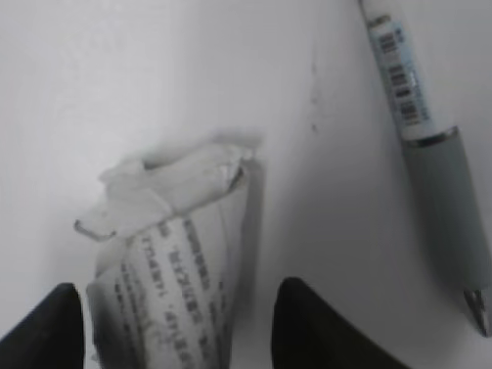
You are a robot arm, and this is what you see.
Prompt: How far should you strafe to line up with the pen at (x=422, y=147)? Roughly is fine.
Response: right by 5 centimetres

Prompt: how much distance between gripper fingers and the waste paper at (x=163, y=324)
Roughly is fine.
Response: 3 centimetres

